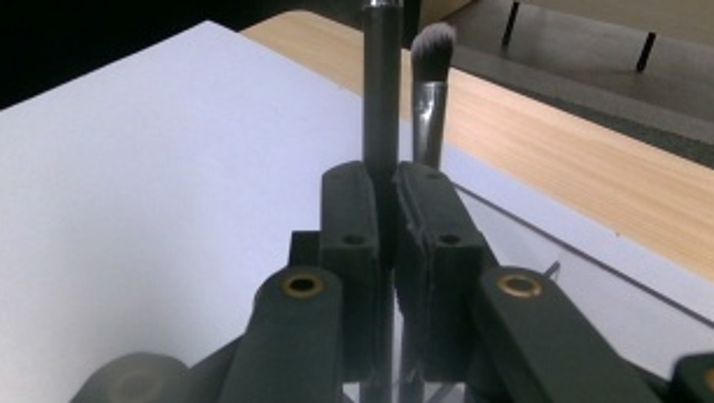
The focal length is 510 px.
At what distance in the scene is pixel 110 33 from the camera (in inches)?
26.84

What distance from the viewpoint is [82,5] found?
63.6cm

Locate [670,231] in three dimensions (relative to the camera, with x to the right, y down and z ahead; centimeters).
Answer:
(15.9, 1.5, 26.4)

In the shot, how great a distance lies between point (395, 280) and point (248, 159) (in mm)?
232

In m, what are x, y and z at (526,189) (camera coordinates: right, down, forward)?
(0.089, -0.007, 0.272)

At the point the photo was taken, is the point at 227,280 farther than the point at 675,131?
No

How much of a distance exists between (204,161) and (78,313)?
4.48 inches

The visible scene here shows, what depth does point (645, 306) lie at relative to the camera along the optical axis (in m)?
0.217

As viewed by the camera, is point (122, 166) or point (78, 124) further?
point (78, 124)

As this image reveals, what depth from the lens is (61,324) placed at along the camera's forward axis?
0.232 metres

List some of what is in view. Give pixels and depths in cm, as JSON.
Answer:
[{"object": "makeup brush", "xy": [381, 71], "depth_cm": 8.7}]

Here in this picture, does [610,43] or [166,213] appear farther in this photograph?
[610,43]

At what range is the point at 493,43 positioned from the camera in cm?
174.1

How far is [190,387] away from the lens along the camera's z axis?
0.182ft

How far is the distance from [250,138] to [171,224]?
0.081m

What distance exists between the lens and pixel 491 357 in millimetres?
72

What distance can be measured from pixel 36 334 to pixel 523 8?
6.561 ft

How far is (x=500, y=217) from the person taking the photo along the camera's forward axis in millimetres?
258
